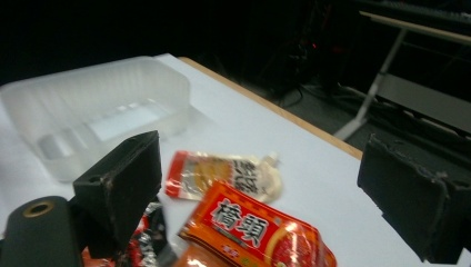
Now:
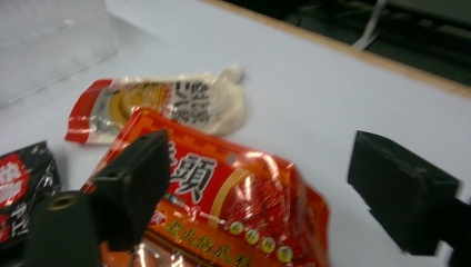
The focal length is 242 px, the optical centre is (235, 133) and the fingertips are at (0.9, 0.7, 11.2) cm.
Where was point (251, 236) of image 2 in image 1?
out of view
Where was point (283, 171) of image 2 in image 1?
[310, 233]
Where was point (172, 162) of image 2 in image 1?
[238, 218]
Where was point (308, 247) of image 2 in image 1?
out of view
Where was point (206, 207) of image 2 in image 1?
[262, 250]
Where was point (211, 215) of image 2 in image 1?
[266, 256]
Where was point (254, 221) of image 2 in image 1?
[292, 262]
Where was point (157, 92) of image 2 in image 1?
[223, 167]
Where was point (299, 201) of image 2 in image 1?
[320, 253]
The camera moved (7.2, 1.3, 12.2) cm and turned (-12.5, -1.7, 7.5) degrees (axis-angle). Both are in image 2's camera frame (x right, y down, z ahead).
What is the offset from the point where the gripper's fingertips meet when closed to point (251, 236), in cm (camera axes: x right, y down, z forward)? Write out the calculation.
Same point in image 1: out of view, so can't triangulate
Depth ≈ 15.2 cm
Right of the camera = (x - centre x) × depth / focal length = (251 - 235) × 15.2 / 242 = 1.0 cm
Down from the camera = (y - centre y) × depth / focal length = (236 - 133) × 15.2 / 242 = 6.5 cm
From the fingertips = (right, down, depth) - fingertips = (1.0, 6.5, 15.2) - (0.9, 0.7, 11.2) = (0.1, 5.8, 4.0) cm
Is that point where the fingertips would close? no
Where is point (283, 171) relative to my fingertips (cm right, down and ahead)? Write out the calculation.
Same point in image 1: (310, 233)
Lens distortion: small
Without the rotation = (310, 233) rotated by (12.5, 1.7, -7.5) degrees = (322, 166)
Disparity in x = 322 - 283 = 39 px
Pixels from centre = 322 - 235 = 87 px
Depth = (focal length × move right - pixels from centre × move ahead) / disparity = (242 × 7.2 - 87 × 12.2) / 39 = (1742.4 - 1061.4) / 39 = 681 / 39 = 17.5 cm
Right of the camera = (x - centre x) × depth / focal length = (283 - 235) × 17.5 / 242 = 3.5 cm
Down from the camera = (y - centre y) × depth / focal length = (171 - 133) × 17.5 / 242 = 2.7 cm
From the fingertips = (right, down, depth) - fingertips = (3.5, 2.7, 17.5) - (0.9, 0.7, 11.2) = (2.6, 2.0, 6.3) cm
Is that point where the fingertips would close? no
